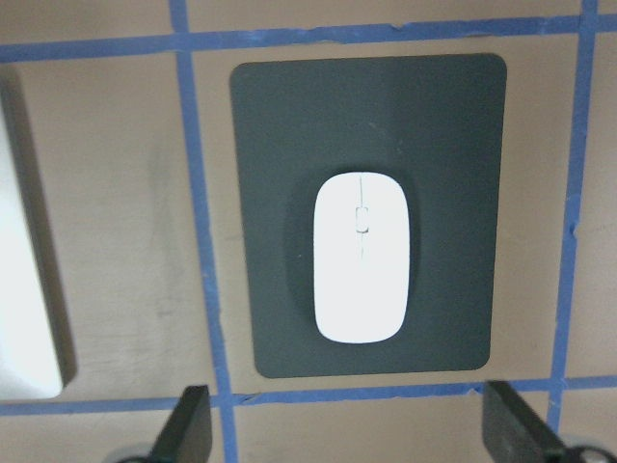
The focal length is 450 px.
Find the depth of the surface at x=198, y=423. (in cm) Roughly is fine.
13 centimeters.

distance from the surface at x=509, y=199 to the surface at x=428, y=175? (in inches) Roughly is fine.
2 inches.

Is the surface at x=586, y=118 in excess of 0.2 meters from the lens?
Yes.

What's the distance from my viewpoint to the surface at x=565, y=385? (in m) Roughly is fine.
0.32 meters.

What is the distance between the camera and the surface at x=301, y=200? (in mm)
284 millimeters.

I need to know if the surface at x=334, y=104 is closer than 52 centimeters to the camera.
Yes.

